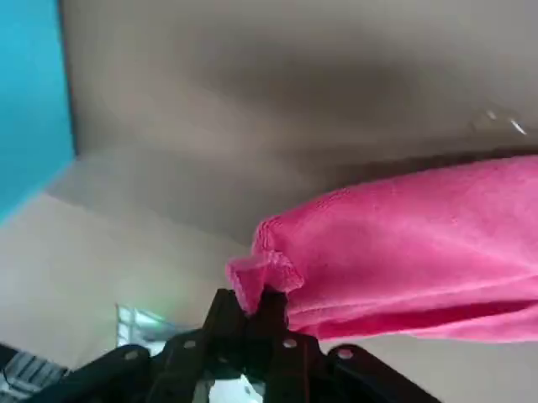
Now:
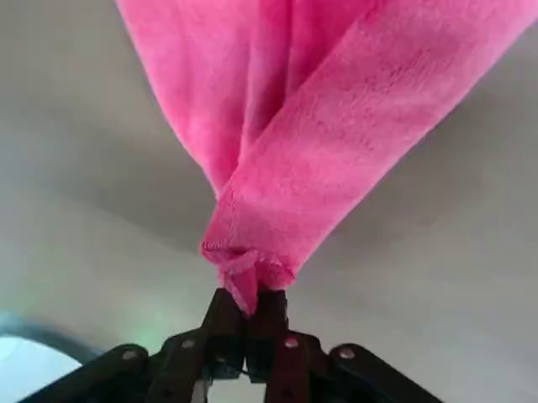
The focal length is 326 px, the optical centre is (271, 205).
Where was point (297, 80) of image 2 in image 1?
out of view
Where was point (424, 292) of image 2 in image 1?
out of view
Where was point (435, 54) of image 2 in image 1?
out of view
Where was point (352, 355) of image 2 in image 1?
on the gripper
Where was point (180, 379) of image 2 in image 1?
on the gripper
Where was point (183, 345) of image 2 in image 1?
on the gripper
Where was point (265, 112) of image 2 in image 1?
out of view
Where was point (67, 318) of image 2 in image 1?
hidden
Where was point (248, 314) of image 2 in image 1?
on the gripper
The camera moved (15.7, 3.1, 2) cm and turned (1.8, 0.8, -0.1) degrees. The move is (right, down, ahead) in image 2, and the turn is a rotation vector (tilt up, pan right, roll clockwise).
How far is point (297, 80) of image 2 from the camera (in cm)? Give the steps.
In image 1: out of view, so can't triangulate
Depth ~ 13.9 cm
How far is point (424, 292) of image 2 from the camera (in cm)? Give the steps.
In image 1: out of view, so can't triangulate
Depth ~ 19.9 cm
